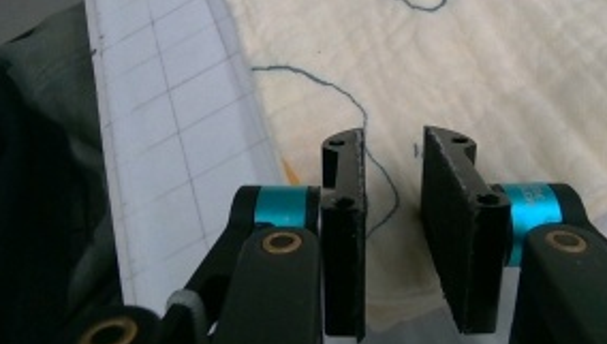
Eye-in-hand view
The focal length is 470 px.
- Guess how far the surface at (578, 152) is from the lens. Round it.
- Roughly 10 cm
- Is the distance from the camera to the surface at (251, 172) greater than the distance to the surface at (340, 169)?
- Yes
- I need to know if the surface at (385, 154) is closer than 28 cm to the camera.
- Yes
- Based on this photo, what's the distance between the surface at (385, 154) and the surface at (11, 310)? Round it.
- Roughly 20 cm
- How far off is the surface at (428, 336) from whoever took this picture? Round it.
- Roughly 10 cm
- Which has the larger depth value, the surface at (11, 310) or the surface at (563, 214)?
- The surface at (11, 310)
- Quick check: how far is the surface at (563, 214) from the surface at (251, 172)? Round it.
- Roughly 8 cm
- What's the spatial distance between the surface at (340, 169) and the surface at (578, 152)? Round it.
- Roughly 6 cm
